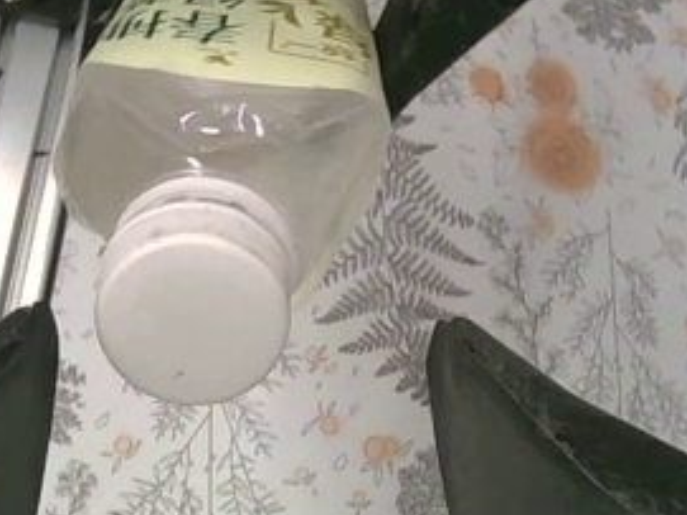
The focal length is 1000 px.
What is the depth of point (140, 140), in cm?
18.5
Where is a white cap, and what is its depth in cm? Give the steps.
Pixel: (193, 295)
Edge pixels: (195, 178), (195, 402)
Apparent size = 402 - 178 = 224 px
True size ≈ 3.6 cm
Depth = focal length · true size / apparent size = 1000 · 3.6 / 224 = 16.1 cm
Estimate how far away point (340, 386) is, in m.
0.478
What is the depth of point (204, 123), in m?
0.182
